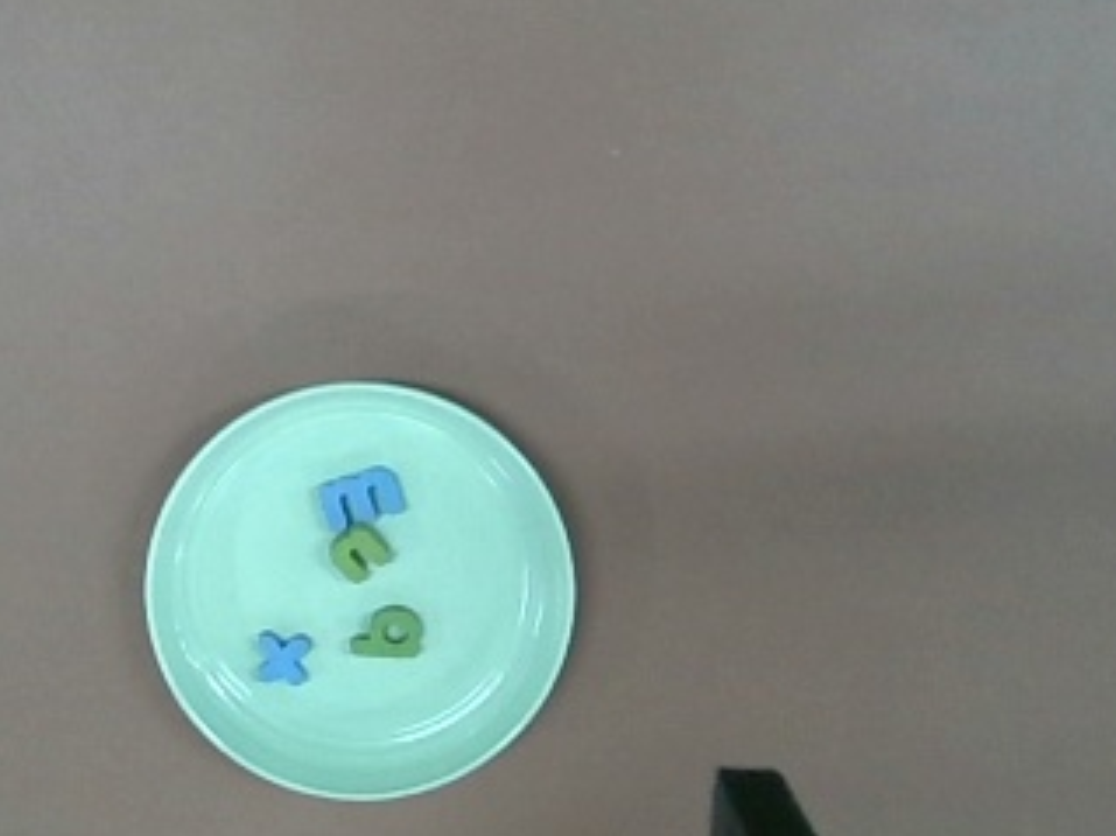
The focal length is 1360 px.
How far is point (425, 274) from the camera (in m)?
0.642
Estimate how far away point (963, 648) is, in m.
0.657
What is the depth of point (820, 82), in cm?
63.2
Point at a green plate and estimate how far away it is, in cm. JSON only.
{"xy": [372, 711], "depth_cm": 65.8}
